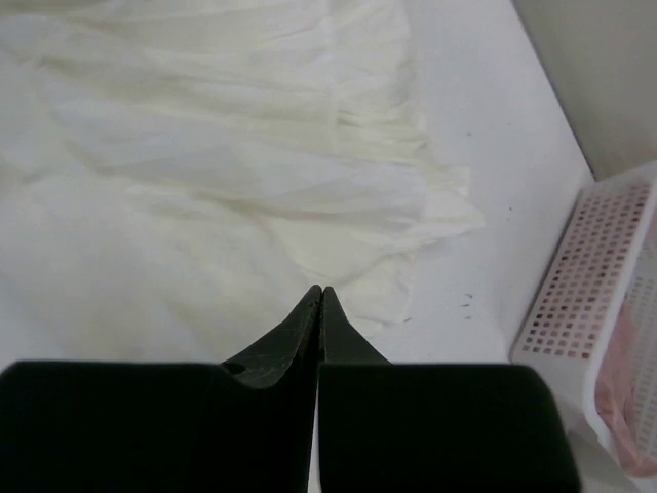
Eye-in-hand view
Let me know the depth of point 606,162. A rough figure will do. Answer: Point 606,162 sits about 22 in away.
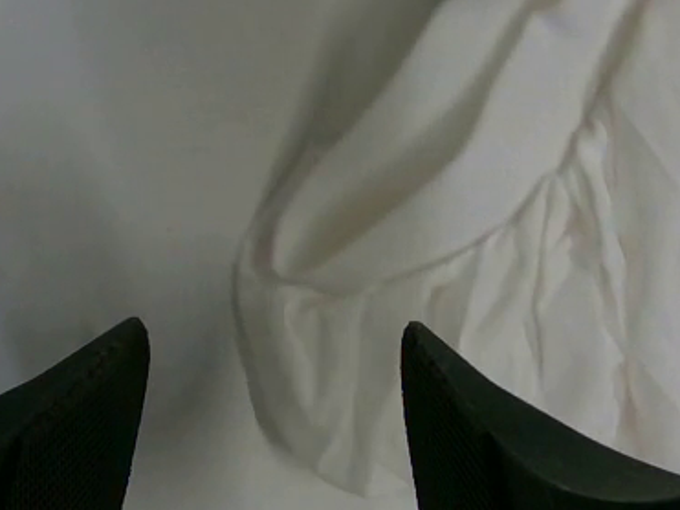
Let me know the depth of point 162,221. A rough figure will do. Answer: Point 162,221 sits about 7 in away.
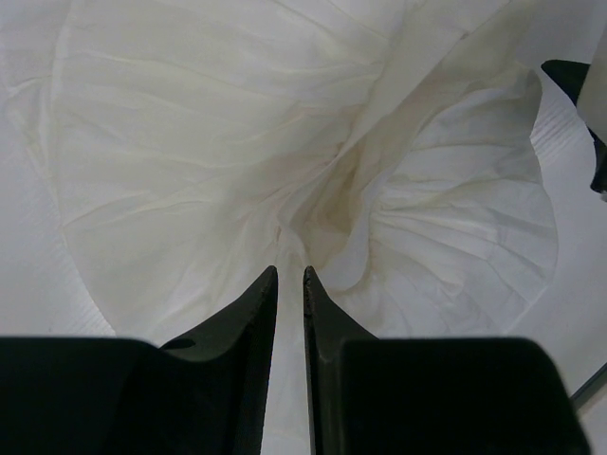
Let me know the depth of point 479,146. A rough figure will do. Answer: Point 479,146 sits about 10 in away.
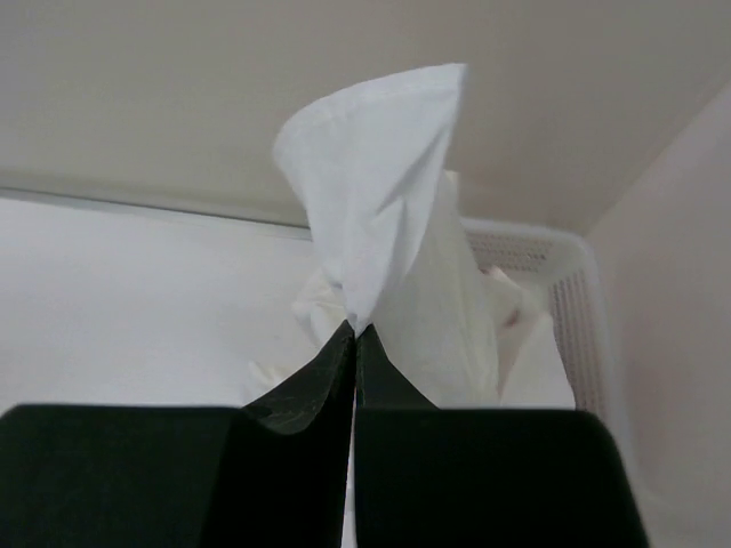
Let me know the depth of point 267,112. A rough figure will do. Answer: Point 267,112 sits about 21 in away.
